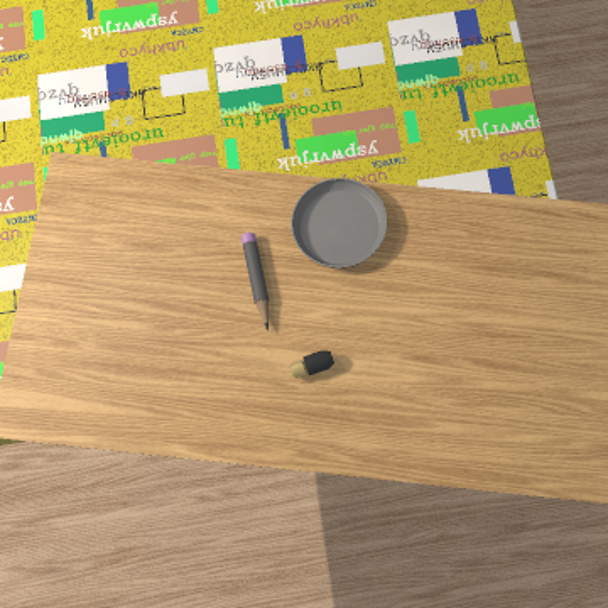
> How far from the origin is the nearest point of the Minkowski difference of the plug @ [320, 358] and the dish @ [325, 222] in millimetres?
81 mm
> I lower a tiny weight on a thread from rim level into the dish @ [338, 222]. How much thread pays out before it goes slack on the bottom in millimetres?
12 mm
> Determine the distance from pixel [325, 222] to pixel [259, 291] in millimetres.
96 mm
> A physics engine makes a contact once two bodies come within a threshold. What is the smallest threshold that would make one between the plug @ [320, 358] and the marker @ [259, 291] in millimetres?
40 mm
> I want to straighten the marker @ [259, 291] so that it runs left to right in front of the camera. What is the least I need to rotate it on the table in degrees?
78 deg
